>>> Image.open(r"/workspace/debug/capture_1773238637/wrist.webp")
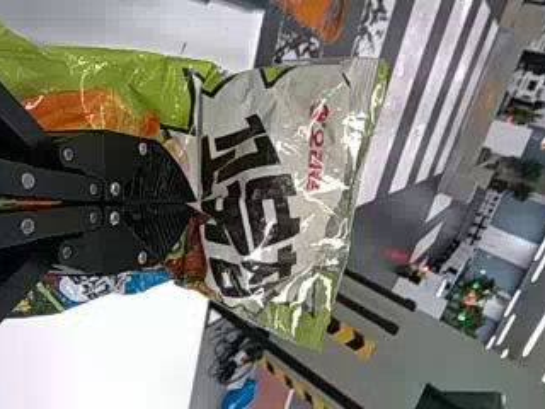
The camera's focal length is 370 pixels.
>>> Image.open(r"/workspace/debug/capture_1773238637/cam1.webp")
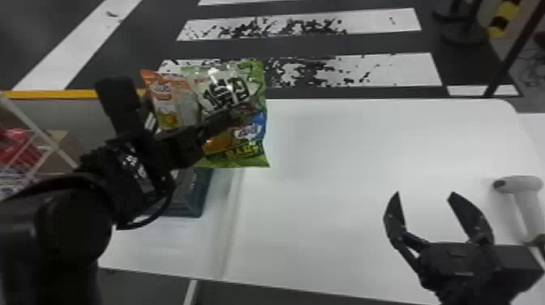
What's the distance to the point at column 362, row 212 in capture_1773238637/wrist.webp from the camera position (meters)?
3.55 m
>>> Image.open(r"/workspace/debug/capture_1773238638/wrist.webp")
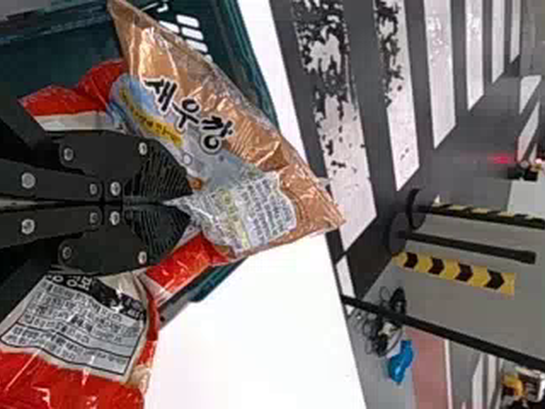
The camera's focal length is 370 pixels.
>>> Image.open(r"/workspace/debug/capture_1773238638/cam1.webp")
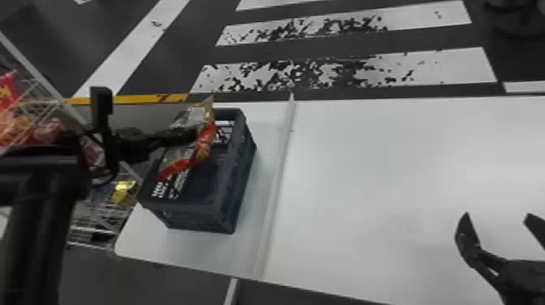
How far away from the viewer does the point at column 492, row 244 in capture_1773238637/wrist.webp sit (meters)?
12.74 m
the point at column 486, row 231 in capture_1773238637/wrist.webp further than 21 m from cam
no
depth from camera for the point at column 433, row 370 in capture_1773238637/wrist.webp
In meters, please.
2.27 m
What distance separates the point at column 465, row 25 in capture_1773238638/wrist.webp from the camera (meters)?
3.18 m
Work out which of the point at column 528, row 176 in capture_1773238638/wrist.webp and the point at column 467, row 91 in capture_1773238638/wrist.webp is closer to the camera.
the point at column 467, row 91 in capture_1773238638/wrist.webp
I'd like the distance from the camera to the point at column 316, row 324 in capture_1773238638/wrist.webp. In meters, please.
0.67 m
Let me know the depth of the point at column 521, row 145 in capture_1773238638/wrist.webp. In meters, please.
6.03 m
